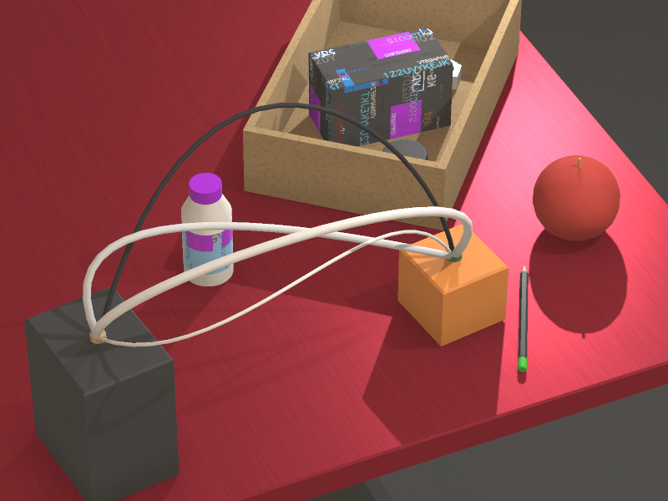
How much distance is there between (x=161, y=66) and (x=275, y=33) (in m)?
0.130

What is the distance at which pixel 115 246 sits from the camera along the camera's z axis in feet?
7.108

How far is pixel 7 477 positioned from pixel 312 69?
22.08 inches

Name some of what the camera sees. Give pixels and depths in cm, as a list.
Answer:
- bottle (207, 241): 241.0 cm
- pencil (523, 321): 240.0 cm

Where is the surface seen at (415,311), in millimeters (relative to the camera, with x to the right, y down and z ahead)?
(75, 55, 2404)

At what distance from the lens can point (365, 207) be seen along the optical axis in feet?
8.264

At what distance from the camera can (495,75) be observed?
8.597 feet

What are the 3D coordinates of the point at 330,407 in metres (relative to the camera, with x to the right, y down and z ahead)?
(-0.003, 0.139, 2.325)

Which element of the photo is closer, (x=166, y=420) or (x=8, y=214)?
(x=166, y=420)

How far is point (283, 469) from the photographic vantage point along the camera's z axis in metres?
2.267

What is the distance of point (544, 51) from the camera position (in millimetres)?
3736

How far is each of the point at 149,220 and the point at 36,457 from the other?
33.0 centimetres

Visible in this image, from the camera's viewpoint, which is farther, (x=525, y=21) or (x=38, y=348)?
(x=525, y=21)

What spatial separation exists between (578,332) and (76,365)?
496mm

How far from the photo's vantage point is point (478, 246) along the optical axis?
2388 millimetres

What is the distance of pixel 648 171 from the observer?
353.2 centimetres

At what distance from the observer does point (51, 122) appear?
2632mm
